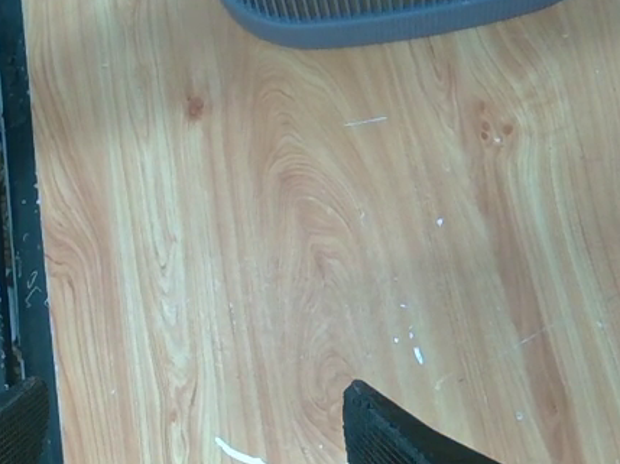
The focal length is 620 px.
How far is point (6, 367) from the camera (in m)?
0.397
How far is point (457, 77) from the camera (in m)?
0.332
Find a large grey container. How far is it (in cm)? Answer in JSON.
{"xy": [311, 9], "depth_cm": 33.7}
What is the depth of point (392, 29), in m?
0.338
